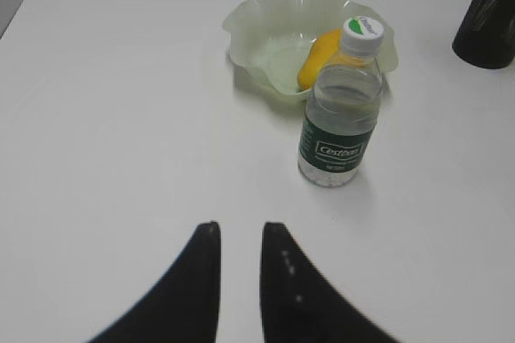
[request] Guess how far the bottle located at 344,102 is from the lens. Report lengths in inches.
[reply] Roughly 14.2 in.
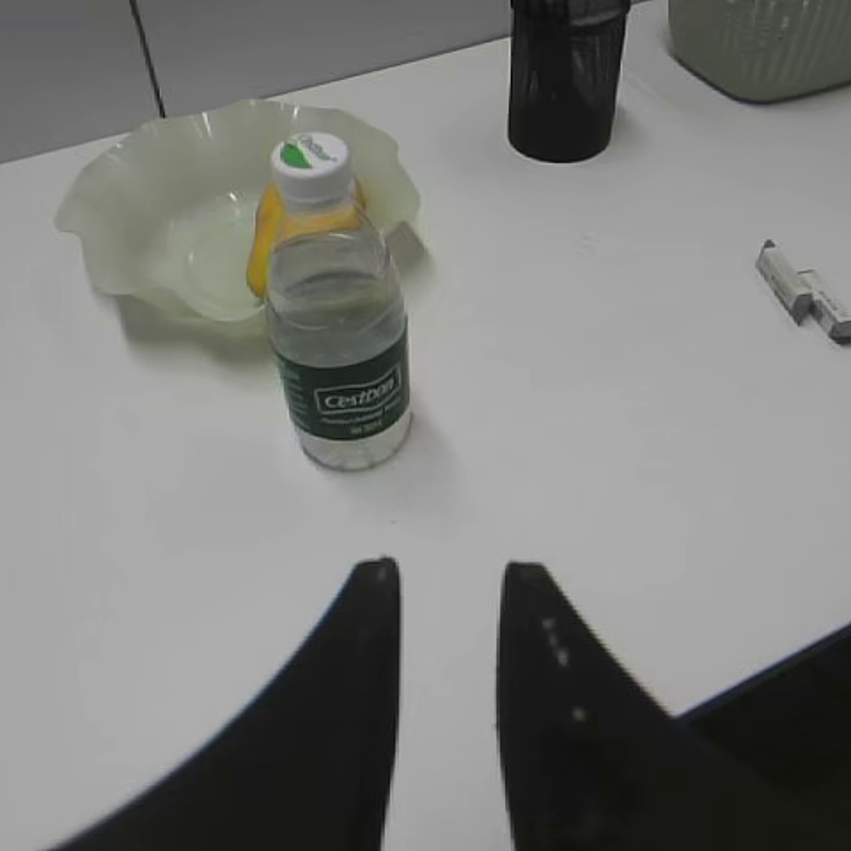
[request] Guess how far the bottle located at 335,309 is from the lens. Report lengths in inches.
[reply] Roughly 14.6 in.
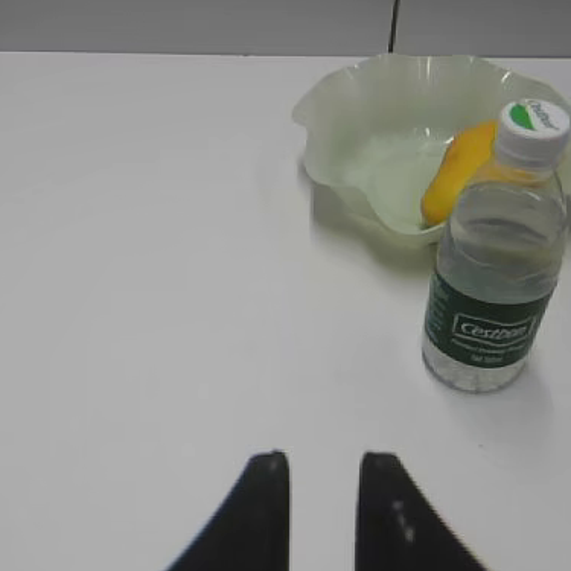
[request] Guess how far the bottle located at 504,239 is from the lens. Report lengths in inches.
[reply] Roughly 14.1 in.
